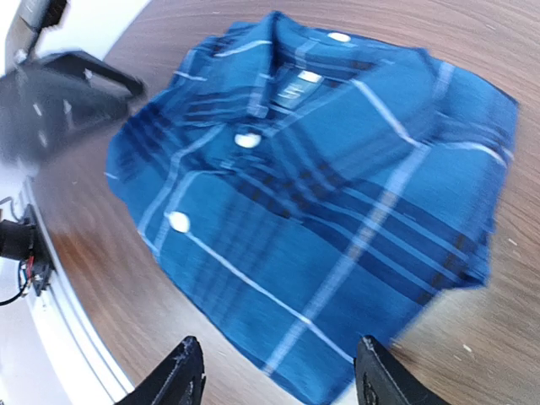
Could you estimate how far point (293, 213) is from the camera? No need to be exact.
155 mm
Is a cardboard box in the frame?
no
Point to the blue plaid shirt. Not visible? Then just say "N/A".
(321, 186)
